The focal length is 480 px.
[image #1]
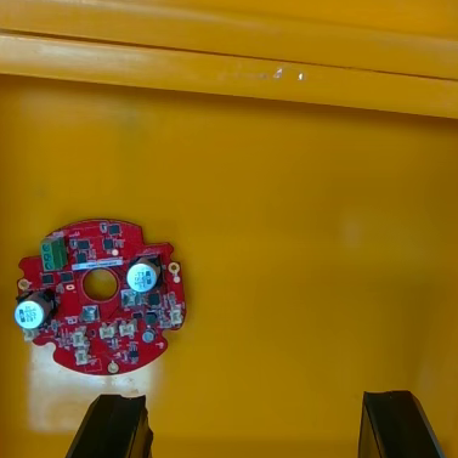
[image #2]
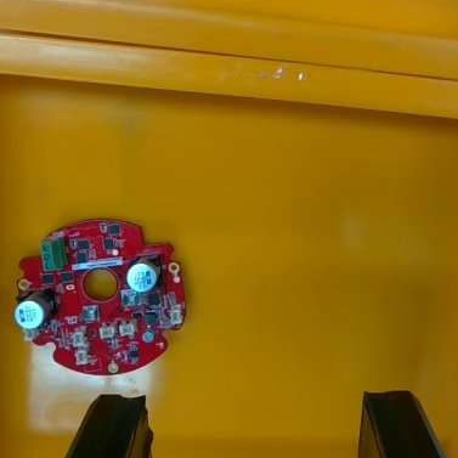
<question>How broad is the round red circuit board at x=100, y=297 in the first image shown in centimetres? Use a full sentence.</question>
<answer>The round red circuit board at x=100, y=297 in the first image shown is approximately 8.5 cm in width.</answer>
